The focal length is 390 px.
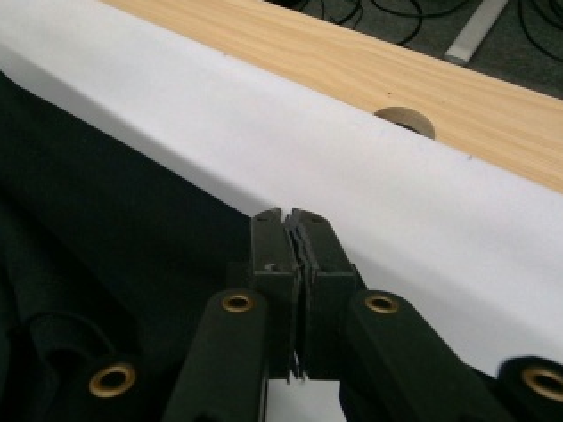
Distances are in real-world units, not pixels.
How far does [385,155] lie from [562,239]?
0.10 m

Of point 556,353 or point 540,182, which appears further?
point 540,182

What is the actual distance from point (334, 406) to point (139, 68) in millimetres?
287

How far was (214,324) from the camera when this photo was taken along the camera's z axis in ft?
0.21

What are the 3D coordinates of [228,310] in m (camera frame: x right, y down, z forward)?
(-0.009, 0.017, 0.067)

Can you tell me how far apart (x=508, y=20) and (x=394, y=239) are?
4.689 ft

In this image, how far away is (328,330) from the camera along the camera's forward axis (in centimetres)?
7.9

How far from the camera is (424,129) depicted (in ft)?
0.97

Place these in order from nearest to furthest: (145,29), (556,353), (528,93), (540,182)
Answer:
1. (556,353)
2. (540,182)
3. (528,93)
4. (145,29)

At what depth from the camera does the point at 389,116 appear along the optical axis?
0.996ft

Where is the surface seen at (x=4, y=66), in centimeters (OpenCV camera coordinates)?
(-25.2, -13.2, 32.9)

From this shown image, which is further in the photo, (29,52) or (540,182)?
(29,52)

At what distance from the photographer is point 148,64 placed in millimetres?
315

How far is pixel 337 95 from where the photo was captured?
0.32 metres

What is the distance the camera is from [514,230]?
0.23m

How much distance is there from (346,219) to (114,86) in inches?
8.51

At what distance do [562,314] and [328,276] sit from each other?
0.18 meters

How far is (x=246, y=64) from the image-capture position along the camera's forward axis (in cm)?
30.9

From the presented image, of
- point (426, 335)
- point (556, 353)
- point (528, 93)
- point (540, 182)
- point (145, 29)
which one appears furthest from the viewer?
point (145, 29)

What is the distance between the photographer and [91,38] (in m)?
0.34

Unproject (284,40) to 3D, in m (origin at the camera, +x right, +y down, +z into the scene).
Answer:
(0.002, -0.156, 0.353)

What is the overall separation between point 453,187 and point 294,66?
17.2 cm

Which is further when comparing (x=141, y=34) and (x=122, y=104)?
(x=141, y=34)
